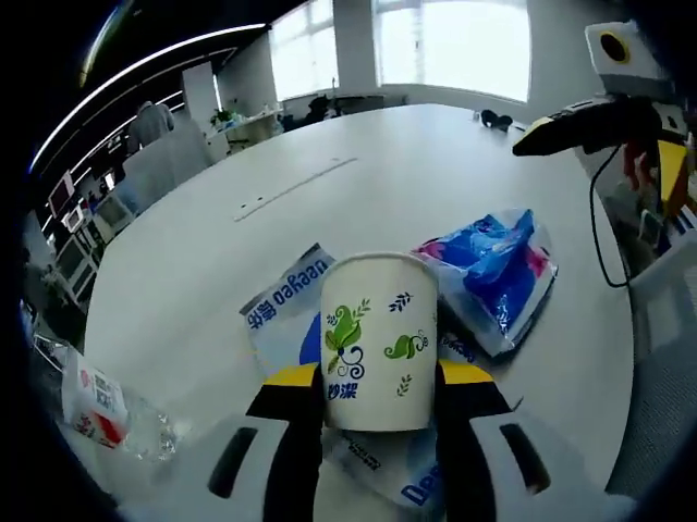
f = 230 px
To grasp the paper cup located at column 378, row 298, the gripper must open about 5.4 centimeters.
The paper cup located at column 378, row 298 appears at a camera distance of 10.0 centimeters.
